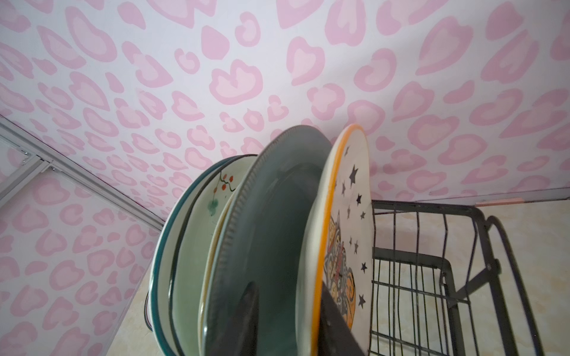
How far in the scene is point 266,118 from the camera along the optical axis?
0.384m

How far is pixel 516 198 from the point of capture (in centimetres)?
40.5

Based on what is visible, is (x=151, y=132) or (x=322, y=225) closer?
(x=322, y=225)

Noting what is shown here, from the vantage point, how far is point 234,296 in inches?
3.68

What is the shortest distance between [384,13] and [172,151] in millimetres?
488

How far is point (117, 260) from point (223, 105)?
2.190 ft

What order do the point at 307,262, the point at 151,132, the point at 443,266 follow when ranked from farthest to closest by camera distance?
the point at 151,132 → the point at 443,266 → the point at 307,262

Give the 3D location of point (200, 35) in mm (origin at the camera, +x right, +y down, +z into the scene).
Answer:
(-123, -201, 297)

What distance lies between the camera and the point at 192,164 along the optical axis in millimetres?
519

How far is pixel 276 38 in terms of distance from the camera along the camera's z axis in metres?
0.285

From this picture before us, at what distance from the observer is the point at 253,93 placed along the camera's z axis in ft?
1.154

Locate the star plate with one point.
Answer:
(348,200)

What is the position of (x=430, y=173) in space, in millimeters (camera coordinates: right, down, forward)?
(310, -11, 420)

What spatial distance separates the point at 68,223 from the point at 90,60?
1.590 ft

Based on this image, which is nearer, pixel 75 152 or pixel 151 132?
pixel 151 132

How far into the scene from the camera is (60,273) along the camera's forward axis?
55.4cm

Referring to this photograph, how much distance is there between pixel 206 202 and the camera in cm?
15.7

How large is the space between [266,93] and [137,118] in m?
0.300
